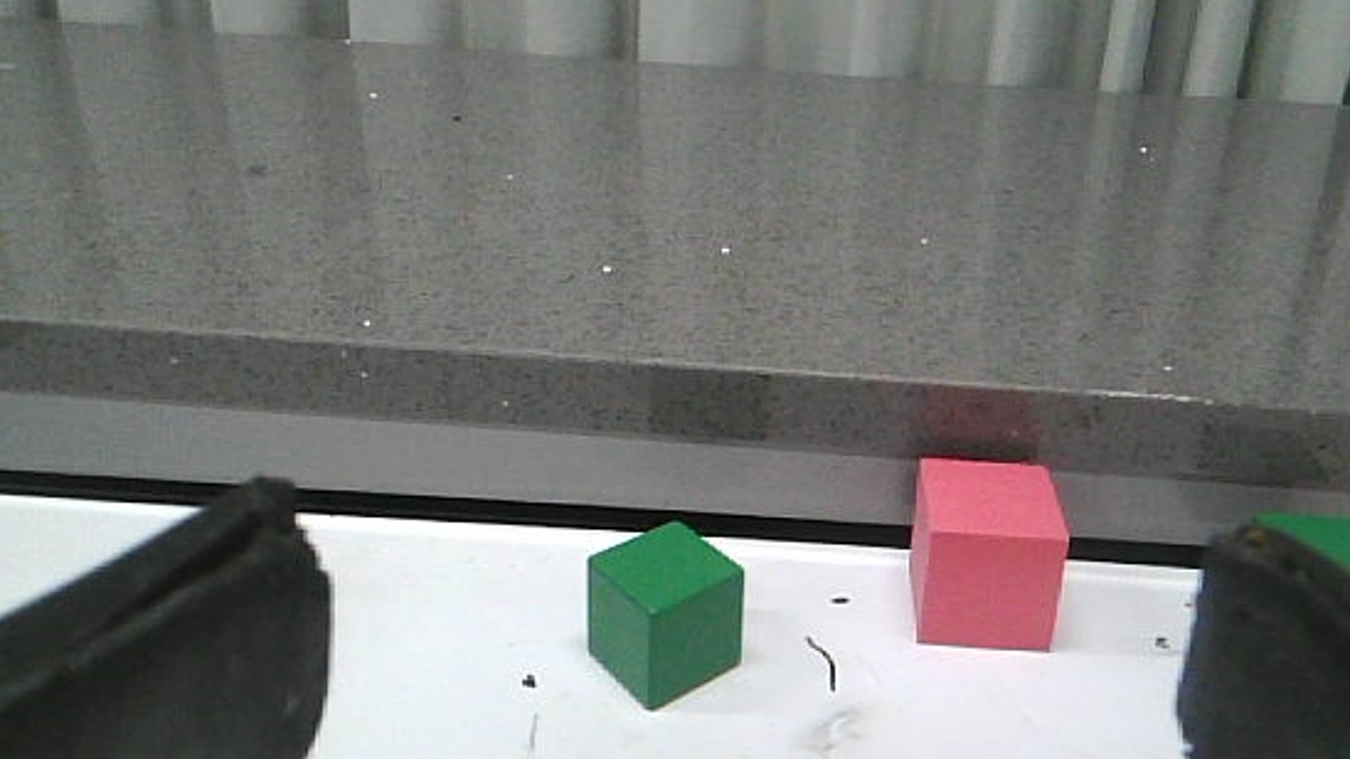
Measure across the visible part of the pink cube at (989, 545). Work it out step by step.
Physical span ≈ 8.1 cm
Edges: (983, 646), (995, 464)
Span in the image = √((995 − 983)² + (646 − 464)²) = 182 px
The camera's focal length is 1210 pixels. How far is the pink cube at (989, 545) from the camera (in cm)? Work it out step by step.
Distance = focal length × physical span / span in the image = 1210 × 8.1 / 182 = 53.9 cm
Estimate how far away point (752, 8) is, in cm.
116.3
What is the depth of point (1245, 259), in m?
0.74
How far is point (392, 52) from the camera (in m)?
1.10
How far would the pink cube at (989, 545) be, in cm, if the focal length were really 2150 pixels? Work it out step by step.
Distance = focal length × physical span / span in the image = 2150 × 8.1 / 182 = 95.7 cm
